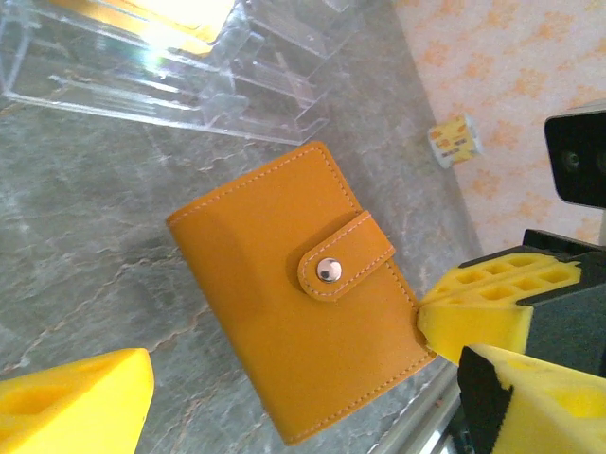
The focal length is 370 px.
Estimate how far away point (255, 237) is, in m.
0.151
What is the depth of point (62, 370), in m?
0.079
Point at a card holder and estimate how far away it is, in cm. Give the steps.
Pixel: (294, 303)
Endpoints: (247, 174), (368, 402)
Size in the image = √((368 - 247)² + (402 - 174)²) = 258 px
Real size ≈ 10.3 cm
Depth = focal length · real size / size in the image = 370 · 10.3 / 258 = 14.8 cm
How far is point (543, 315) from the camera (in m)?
0.127
